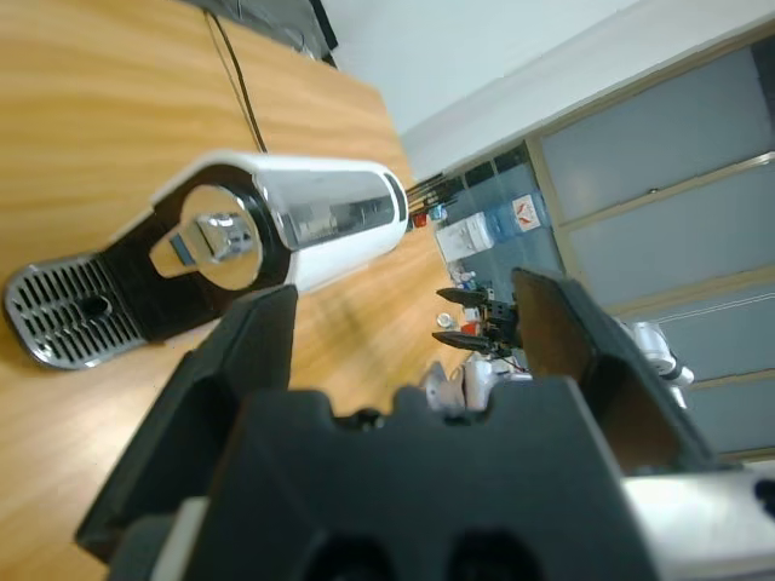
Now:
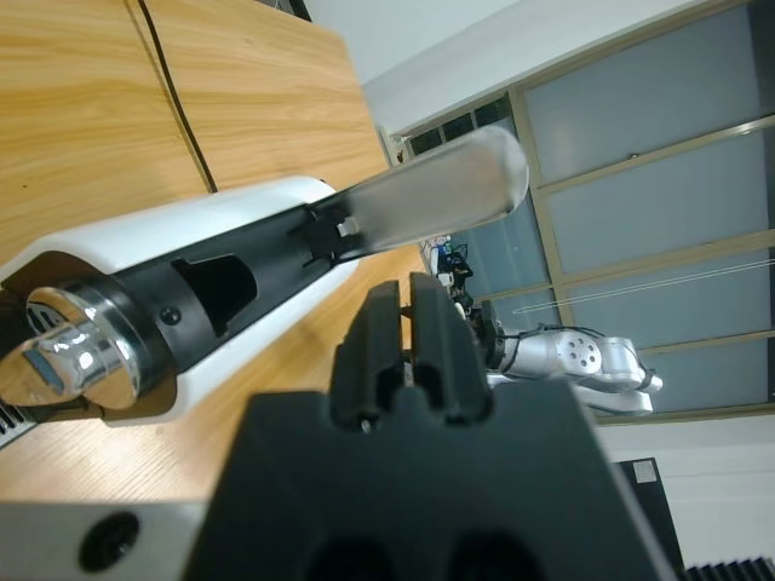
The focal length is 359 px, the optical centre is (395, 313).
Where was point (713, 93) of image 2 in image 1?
[727, 129]
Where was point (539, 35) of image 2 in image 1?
[552, 88]
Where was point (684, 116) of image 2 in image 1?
[701, 152]
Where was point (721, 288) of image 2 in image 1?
[760, 318]
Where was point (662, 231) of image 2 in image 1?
[692, 262]
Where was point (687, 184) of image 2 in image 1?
[711, 215]
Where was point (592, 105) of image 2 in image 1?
[608, 147]
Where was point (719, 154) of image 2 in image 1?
[740, 185]
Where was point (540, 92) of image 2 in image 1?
[556, 138]
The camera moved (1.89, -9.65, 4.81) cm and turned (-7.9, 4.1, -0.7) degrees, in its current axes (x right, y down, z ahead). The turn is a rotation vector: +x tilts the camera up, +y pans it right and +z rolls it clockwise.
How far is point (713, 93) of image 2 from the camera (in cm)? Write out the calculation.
In image 1: (727, 129)
Lens distortion: too large to triangulate
Depth by eye ≈ 190.9 cm
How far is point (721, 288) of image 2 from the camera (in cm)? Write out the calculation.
In image 1: (760, 318)
Lens distortion: small
Without the rotation = (760, 318) rotated by (7.9, -4.1, 0.7) degrees = (714, 274)
Shift in y = 274 - 288 = -14 px
Pixels from centre = 274 - 313 = -39 px
Depth = (focal length * move down - pixels from centre * move ahead) / shift = (359 * (-9.65) - (-39) * 4.81) / (-14) = (-3464.35 - (-187.59)) / (-14) = -3276.76 / (-14) = 234.1 cm
